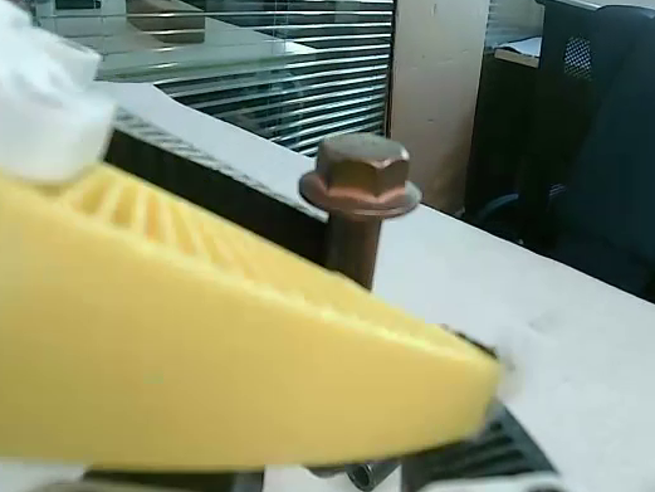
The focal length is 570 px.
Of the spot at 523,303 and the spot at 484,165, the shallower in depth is the spot at 523,303.
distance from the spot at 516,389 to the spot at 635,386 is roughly 8.1 cm
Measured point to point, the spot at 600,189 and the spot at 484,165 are 111.1 cm apart.
